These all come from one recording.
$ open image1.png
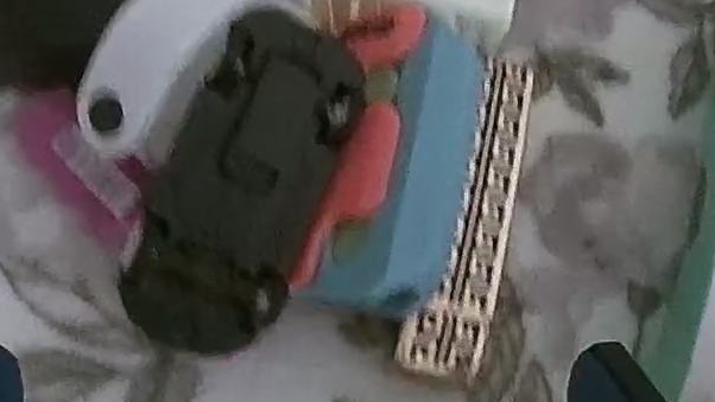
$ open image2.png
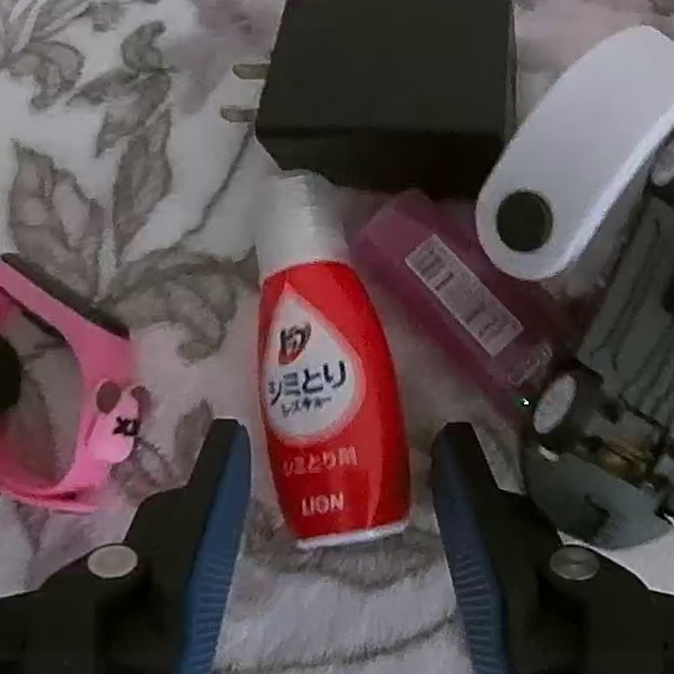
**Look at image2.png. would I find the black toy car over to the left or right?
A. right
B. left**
A. right

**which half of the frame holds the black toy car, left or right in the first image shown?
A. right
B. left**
B. left

